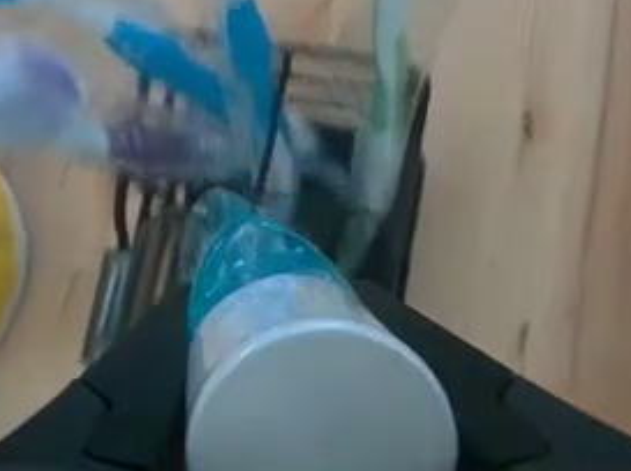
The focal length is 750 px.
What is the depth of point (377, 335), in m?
0.065
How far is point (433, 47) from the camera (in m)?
0.288
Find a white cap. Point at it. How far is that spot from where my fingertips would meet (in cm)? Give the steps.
Where the fingertips would meet: at (277, 304), depth: about 11.0 cm
White cap: at (324, 446), depth: about 6.4 cm
Forward = object depth - fingertip depth = 6.4 - 11.0 = -4.6 cm
Right of the fingertips: about 0.0 cm
Down from the fingertips: about 0.4 cm
Straight-line distance = sqrt(forward^2 + right^2 + down^2) = sqrt((-4.6)^2 + 0.0^2 + 0.4^2) = 4.6 cm
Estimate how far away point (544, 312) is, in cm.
25.9
